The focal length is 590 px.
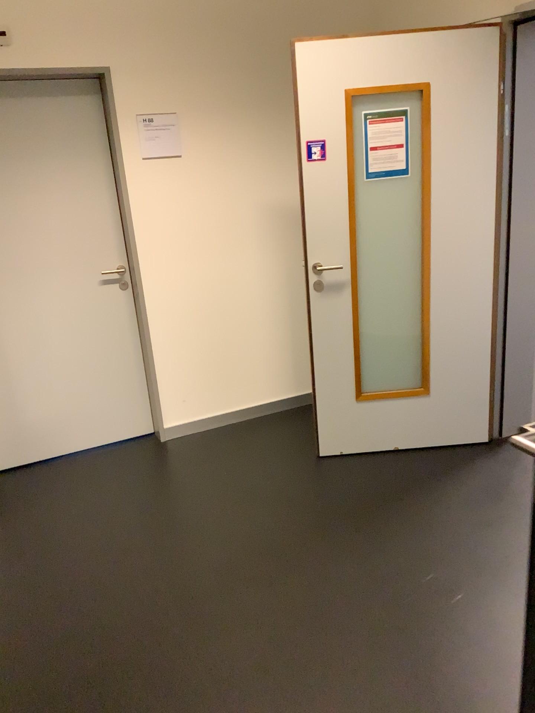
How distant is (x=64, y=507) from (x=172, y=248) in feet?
4.76

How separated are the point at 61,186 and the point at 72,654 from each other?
2201 mm

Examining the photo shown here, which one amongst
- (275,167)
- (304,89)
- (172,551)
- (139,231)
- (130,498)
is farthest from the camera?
(275,167)

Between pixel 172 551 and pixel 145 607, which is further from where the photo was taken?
pixel 172 551

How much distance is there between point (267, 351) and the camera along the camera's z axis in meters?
3.68

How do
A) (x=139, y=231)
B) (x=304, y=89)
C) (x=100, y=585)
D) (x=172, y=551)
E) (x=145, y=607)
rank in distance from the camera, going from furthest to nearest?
(x=139, y=231), (x=304, y=89), (x=172, y=551), (x=100, y=585), (x=145, y=607)

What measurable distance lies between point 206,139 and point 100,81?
0.60 m

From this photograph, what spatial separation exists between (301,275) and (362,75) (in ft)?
3.85

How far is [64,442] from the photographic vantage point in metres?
3.40

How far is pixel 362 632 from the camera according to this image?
1.92 metres

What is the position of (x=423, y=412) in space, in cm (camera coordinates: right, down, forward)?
(82, 33, 309)

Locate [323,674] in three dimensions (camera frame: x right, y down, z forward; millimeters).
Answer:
(171, 975, 1777)

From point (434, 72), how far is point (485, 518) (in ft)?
6.36

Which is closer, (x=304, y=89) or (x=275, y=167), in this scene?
(x=304, y=89)

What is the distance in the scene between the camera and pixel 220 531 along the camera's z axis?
101 inches

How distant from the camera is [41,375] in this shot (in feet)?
10.7

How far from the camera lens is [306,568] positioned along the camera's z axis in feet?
7.43

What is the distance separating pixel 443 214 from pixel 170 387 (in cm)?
177

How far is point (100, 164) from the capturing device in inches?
124

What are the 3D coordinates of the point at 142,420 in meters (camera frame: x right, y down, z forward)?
(-0.75, 0.43, 3.56)

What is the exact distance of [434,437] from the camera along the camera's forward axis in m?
3.13

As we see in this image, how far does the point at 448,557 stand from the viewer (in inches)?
88.9
